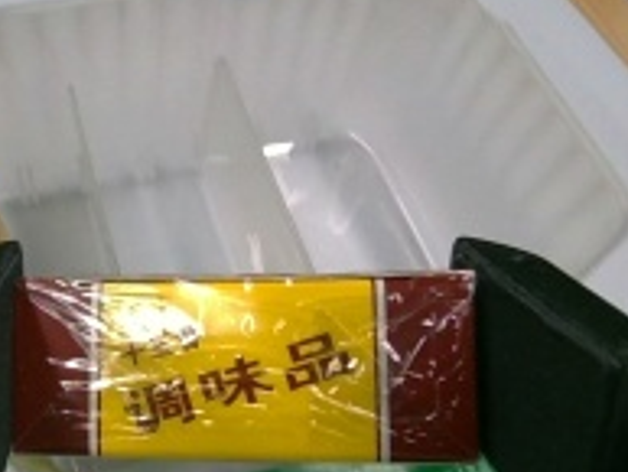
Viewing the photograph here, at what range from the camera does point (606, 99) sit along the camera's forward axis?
0.390 meters

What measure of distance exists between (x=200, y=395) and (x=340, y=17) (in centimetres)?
21.8

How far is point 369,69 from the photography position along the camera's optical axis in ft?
1.000

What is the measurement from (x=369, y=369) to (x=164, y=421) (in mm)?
27

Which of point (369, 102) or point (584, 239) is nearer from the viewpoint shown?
point (584, 239)

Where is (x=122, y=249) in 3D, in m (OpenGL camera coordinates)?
(-0.079, -0.005, -0.281)

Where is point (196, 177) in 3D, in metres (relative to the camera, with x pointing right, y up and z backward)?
(-0.052, 0.026, -0.307)

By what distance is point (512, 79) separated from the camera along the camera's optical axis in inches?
10.16

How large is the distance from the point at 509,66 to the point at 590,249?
67mm

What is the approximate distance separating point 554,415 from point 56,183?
247 mm

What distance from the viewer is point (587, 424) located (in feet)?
0.248

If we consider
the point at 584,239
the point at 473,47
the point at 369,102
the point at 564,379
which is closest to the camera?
the point at 564,379

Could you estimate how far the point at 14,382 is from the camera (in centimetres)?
8.5

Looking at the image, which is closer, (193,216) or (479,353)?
(479,353)

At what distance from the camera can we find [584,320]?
0.081 metres

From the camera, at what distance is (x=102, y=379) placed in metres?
0.087

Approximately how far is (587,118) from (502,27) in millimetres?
140

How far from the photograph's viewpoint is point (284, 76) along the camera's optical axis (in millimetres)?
294

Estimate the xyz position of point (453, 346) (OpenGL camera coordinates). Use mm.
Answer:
(17, -14, -94)

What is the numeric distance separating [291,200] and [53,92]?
113 millimetres

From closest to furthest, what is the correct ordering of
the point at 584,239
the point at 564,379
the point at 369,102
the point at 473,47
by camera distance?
1. the point at 564,379
2. the point at 584,239
3. the point at 473,47
4. the point at 369,102

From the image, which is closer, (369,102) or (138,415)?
(138,415)

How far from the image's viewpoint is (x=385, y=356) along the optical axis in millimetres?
93
